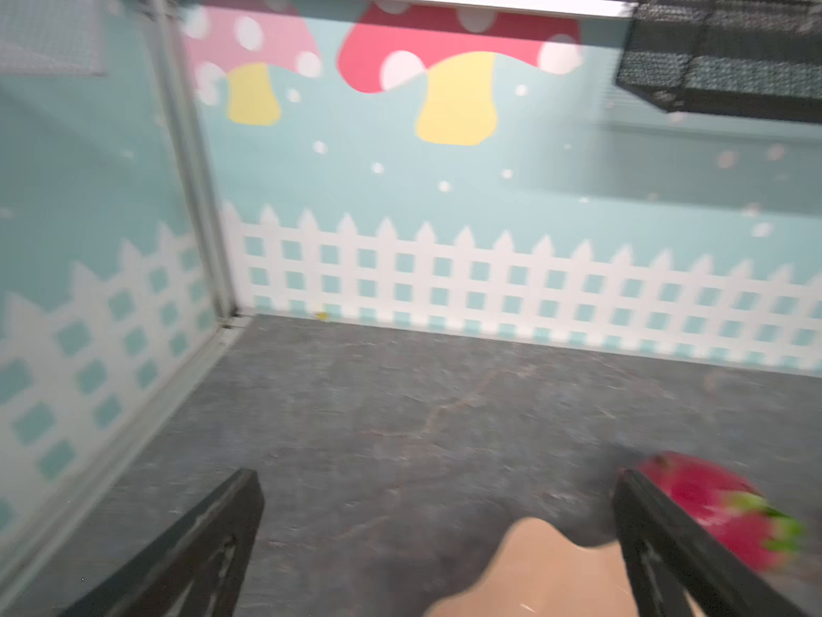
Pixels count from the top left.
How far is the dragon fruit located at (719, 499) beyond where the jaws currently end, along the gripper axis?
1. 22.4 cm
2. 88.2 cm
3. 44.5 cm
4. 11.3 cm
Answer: 4.
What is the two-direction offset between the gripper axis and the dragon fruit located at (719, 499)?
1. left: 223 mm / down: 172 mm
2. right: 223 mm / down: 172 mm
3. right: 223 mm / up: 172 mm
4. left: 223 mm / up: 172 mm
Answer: 2.
